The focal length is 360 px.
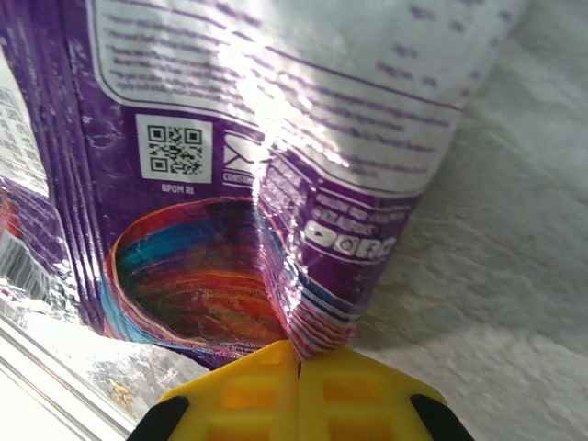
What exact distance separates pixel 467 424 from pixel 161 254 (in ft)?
0.293

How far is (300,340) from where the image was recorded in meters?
0.080

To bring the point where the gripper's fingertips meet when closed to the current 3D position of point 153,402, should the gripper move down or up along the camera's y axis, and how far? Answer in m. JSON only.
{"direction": "down", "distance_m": 0.047}

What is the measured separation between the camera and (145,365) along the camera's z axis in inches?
5.99

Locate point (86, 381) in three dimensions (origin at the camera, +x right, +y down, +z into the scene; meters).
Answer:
(-0.108, 0.083, 0.183)

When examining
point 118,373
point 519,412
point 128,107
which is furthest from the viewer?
point 118,373

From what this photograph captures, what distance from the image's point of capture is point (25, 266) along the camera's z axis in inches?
3.63

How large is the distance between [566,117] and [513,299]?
0.038 metres

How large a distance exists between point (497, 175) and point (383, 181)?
1.03 inches

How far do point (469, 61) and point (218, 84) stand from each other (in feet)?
0.144

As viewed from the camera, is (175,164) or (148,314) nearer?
(175,164)

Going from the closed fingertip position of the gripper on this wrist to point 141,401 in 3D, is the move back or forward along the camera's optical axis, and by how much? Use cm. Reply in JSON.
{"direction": "forward", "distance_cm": 7.2}

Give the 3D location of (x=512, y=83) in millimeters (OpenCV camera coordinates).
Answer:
(39, -25, 64)

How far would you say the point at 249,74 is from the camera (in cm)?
6.1

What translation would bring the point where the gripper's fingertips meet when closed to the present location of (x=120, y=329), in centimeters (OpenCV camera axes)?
(-4.7, -0.7, 0.0)

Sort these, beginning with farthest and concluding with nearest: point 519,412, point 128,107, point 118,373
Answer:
1. point 118,373
2. point 519,412
3. point 128,107

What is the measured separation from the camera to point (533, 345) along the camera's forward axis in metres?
0.079

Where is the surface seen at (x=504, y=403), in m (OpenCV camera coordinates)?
(0.051, 0.045, 0.086)

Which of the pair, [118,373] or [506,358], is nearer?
[506,358]

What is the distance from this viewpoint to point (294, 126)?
61 mm

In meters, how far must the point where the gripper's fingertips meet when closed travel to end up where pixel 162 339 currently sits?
0.037

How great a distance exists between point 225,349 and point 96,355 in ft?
0.352

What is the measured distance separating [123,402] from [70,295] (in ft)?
0.367

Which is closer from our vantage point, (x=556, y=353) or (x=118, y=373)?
(x=556, y=353)

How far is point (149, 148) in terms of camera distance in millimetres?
68

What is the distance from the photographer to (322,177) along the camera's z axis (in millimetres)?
63

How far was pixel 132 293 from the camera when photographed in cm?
8.7
